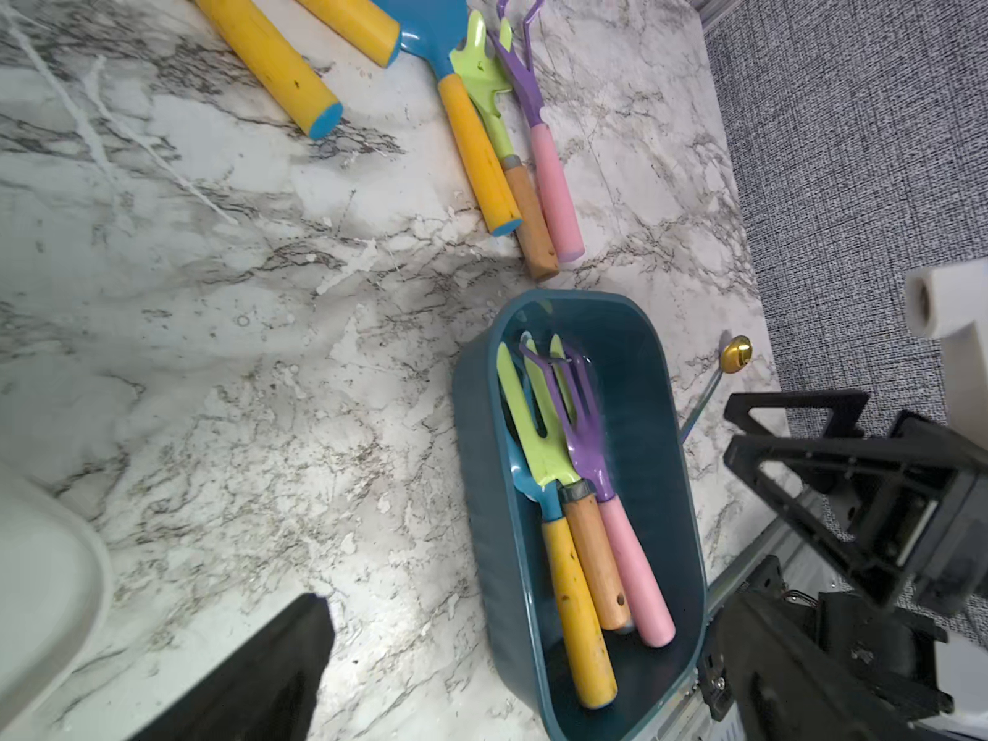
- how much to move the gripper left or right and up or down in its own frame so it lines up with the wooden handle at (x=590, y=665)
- 4.2 cm to the right and 16.2 cm down
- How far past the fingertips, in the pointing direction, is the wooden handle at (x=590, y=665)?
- 8.2 cm
